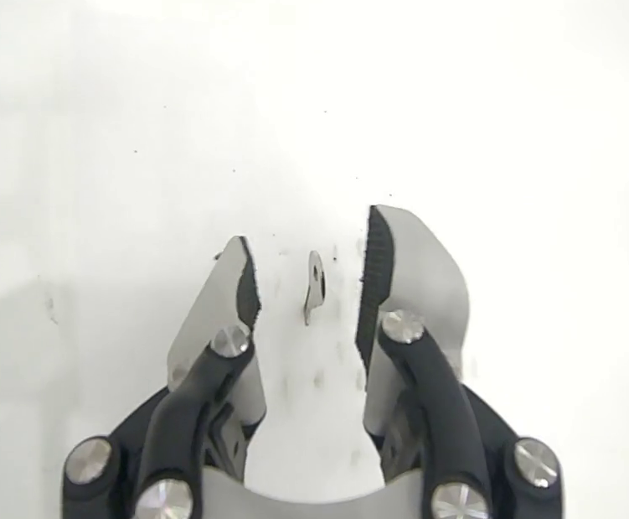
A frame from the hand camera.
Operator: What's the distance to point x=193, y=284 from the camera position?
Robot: around 14.5 centimeters
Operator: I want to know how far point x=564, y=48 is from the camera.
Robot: around 22.0 centimeters
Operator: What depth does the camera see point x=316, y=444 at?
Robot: around 15.3 centimeters
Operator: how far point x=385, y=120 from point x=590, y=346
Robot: around 14.9 centimeters
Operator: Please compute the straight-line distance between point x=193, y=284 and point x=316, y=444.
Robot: around 7.5 centimeters
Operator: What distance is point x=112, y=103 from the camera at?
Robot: around 14.3 centimeters
